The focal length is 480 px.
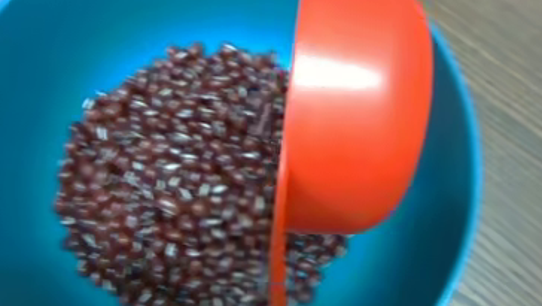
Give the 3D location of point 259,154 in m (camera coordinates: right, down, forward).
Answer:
(-0.004, 0.001, 0.195)

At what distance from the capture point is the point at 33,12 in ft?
0.553

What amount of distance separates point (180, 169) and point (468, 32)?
7.30 inches

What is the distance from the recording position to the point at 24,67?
0.573 ft

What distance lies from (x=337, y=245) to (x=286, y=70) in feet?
0.261

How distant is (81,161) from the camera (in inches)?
7.72

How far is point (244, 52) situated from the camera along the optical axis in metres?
0.215

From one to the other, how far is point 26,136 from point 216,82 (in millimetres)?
76

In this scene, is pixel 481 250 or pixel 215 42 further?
pixel 481 250

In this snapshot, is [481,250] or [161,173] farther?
[481,250]

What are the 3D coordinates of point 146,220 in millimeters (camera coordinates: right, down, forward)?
(-47, 26, 185)

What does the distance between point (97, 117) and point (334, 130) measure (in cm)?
13.7

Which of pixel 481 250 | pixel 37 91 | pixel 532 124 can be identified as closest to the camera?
pixel 37 91

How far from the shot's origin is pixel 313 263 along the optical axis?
191 mm

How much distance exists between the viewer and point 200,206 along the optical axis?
0.611 feet

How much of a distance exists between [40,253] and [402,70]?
14.8 cm

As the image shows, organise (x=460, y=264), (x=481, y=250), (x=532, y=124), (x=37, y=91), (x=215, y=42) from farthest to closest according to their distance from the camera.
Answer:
(x=532, y=124)
(x=481, y=250)
(x=215, y=42)
(x=37, y=91)
(x=460, y=264)

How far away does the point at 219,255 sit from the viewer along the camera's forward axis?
0.607ft

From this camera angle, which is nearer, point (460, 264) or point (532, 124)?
point (460, 264)

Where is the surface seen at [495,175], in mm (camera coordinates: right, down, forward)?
(117, 12, 248)

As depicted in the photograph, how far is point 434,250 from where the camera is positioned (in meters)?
0.151

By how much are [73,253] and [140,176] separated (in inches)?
1.55

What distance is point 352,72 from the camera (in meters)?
0.091
